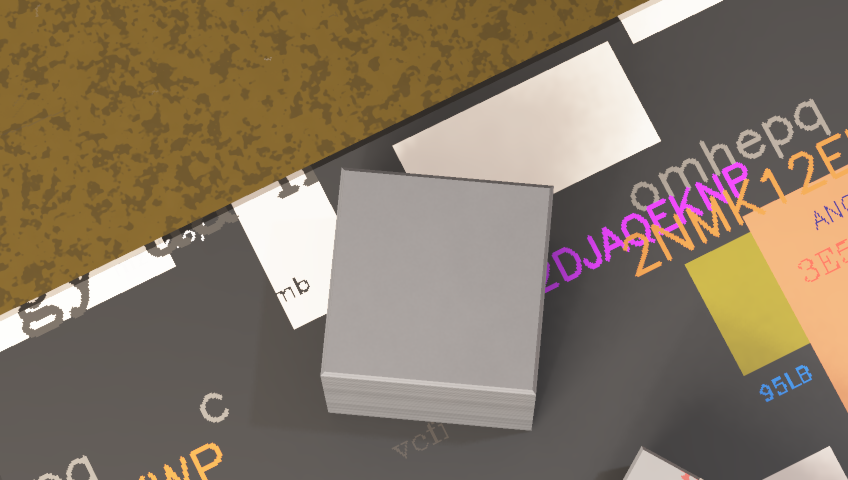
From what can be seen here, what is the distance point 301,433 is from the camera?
793mm

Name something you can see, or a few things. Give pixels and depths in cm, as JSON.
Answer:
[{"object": "cube", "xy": [436, 298], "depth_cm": 74.9}]

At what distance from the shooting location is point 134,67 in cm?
155.4

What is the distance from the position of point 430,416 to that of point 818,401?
95 millimetres

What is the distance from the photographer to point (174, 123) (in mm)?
1548

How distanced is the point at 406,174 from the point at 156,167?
0.796m

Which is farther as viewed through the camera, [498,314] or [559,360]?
[559,360]

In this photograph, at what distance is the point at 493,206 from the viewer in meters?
0.754

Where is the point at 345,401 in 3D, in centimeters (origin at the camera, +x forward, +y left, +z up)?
(77.6, 1.9, -3.9)

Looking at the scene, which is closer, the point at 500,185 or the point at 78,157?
the point at 500,185

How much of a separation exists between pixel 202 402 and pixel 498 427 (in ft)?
0.239

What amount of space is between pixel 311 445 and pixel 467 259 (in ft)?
0.236

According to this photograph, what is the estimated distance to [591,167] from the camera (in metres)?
0.807

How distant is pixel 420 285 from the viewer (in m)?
0.750

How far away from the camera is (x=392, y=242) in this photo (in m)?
0.752

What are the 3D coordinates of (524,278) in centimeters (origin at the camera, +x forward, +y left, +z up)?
(75.0, -2.3, -0.9)

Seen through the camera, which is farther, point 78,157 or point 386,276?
point 78,157

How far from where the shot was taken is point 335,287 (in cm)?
75.0
